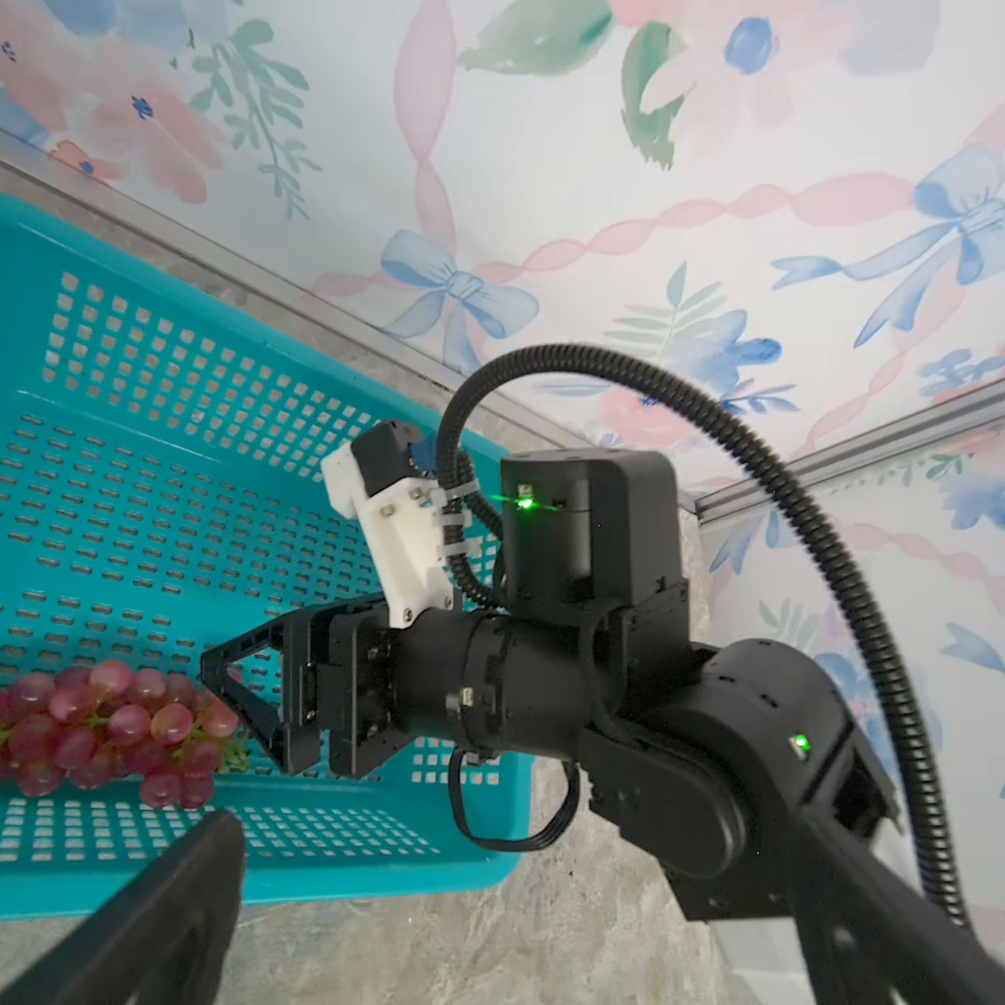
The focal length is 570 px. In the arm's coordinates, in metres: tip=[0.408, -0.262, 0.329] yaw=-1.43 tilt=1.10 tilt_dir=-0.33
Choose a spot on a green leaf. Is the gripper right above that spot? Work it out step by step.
Green leaf: pixel (544, 34)
Going straight down, the gripper lands at: (152, 811)
Offset right in the picture ≈ 0.061 m
Offset up in the picture ≈ 0.381 m
Picture right, in the arm's axes = (cos(yaw), sin(yaw)) = (cos(-1.43), sin(-1.43)) = (0.140, -0.990)
Picture up, in the arm's axes = (-sin(yaw), cos(yaw)) = (0.990, 0.140)
Move = offset right × picture right + offset up × picture up = 0.061 × (0.140, -0.990) + 0.381 × (0.990, 0.140) = (0.386, -0.007) m
Goal = tip + move = (0.408, -0.262) + (0.386, -0.007) = (0.794, -0.269) m
Distance to move = √(0.386² + (-0.007)²) = 0.386 m
Lined up (within 0.02 m)? 0.386 ≥ 0.02, so no
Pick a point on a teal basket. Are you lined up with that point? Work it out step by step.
Teal basket: pixel (28, 442)
Going straight down, the gripper lands at: (152, 811)
Offset right in the picture ≈ -0.099 m
Offset up in the picture ≈ 0.173 m
Picture right, in the arm's axes = (cos(yaw), sin(yaw)) = (cos(-1.43), sin(-1.43)) = (0.140, -0.990)
Picture up, in the arm's axes = (-sin(yaw), cos(yaw)) = (0.990, 0.140)
Move = offset right × picture right + offset up × picture up = -0.099 × (0.140, -0.990) + 0.173 × (0.990, 0.140) = (0.157, 0.122) m
Goal = tip + move = (0.408, -0.262) + (0.157, 0.122) = (0.565, -0.140) m
Distance to move = √(0.157² + 0.122²) = 0.199 m
Lined up (within 0.02 m)? 0.199 ≥ 0.02, so no
